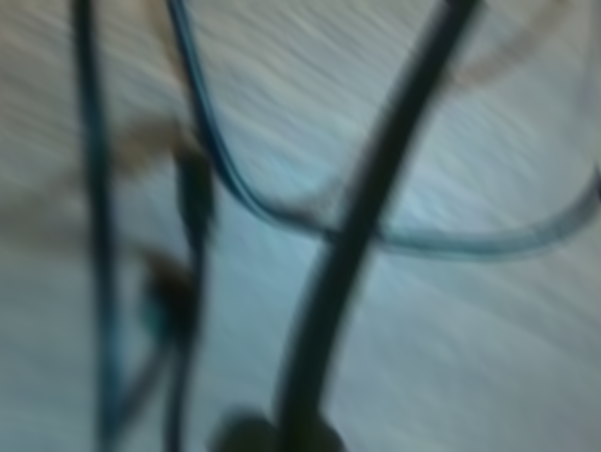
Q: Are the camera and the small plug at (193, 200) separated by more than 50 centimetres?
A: No.
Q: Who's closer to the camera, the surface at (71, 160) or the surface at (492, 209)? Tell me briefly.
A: Should be the surface at (71, 160).
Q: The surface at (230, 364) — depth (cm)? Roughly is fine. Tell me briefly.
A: 26 centimetres, roughly.
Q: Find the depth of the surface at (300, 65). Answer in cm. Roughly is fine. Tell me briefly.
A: Depth: 24 centimetres.
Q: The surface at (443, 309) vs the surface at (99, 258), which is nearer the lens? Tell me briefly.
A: The surface at (99, 258) is closer.
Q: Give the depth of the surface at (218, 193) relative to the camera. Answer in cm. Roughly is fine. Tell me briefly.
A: About 24 centimetres.
